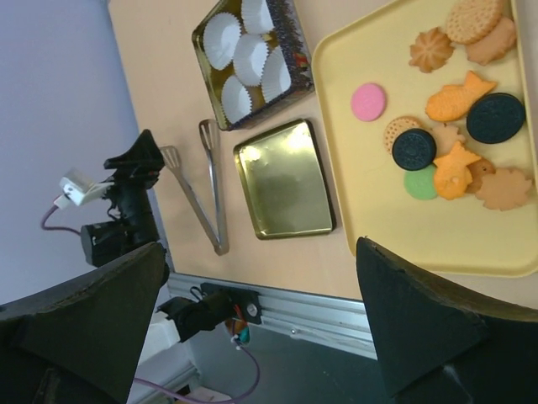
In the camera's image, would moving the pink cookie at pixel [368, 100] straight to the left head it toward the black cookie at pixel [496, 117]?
no
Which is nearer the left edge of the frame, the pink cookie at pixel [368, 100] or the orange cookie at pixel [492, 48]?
the pink cookie
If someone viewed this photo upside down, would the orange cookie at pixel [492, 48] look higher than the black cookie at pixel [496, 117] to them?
no
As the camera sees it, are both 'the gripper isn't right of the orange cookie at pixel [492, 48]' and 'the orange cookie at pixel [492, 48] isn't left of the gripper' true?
yes
